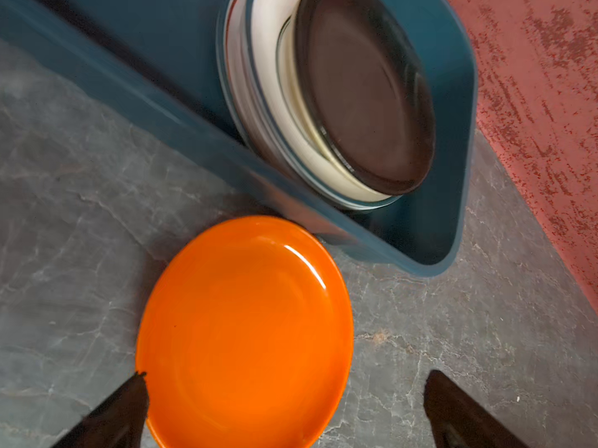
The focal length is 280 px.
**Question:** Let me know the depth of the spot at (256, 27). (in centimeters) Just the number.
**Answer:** 17.0

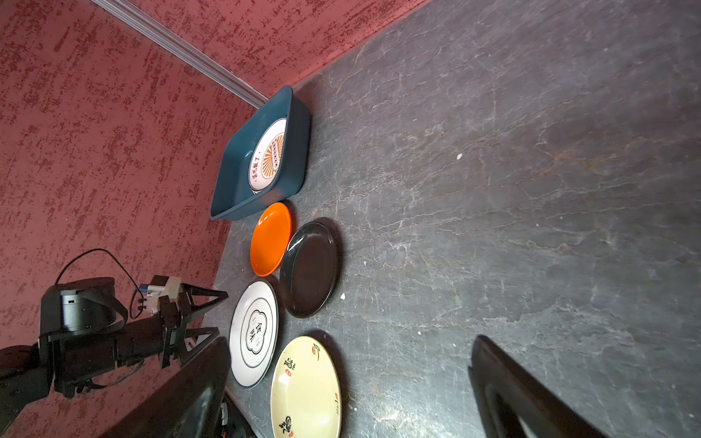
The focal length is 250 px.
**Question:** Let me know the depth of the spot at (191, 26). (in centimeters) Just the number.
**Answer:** 62.4

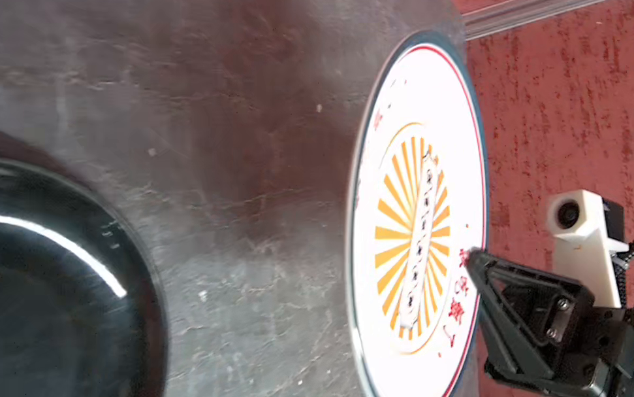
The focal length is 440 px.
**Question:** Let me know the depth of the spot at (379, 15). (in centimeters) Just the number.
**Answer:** 48.4

